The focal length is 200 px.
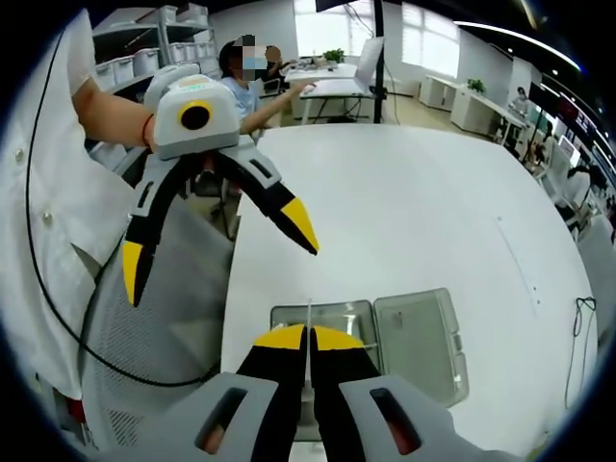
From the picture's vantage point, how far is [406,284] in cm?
26.6

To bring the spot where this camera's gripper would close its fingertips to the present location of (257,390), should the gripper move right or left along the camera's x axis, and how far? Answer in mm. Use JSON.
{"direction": "left", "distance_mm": 20}

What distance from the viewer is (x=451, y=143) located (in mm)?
548

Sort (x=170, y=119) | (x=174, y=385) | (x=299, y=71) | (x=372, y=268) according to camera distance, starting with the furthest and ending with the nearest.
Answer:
(x=299, y=71)
(x=372, y=268)
(x=174, y=385)
(x=170, y=119)

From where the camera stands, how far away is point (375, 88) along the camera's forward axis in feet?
2.162

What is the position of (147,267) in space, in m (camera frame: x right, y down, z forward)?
(-0.124, 0.024, 0.120)

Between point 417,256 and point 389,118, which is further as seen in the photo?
point 389,118

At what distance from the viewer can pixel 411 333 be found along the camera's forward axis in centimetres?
20.1

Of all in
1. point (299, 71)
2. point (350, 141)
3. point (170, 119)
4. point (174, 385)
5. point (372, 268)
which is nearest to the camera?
point (170, 119)

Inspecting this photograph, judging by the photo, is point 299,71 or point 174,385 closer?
point 174,385

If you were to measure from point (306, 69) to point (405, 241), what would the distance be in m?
2.837

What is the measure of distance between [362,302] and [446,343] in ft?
0.430

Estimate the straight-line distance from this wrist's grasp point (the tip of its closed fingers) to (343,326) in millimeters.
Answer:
131

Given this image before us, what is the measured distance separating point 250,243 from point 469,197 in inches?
19.53

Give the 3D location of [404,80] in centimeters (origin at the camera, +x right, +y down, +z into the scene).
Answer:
(215.1, -347.8, 318.8)

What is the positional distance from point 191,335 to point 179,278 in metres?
0.077

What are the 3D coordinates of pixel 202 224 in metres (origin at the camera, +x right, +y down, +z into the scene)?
(-0.164, -0.017, 0.285)

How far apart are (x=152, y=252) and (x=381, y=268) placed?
0.284 m

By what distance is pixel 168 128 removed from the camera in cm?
11.0

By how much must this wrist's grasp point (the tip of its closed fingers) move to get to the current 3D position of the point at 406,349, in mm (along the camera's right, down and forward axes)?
(110, 71, 64)

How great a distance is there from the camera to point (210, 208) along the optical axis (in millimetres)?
1118

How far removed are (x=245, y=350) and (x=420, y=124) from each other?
3.318m

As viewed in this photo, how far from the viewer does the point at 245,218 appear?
368mm

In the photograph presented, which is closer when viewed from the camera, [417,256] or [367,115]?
[417,256]

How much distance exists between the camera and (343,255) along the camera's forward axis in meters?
0.306

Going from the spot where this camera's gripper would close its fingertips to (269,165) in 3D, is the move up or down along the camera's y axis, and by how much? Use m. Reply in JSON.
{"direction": "up", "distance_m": 0.126}

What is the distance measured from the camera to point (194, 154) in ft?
0.516
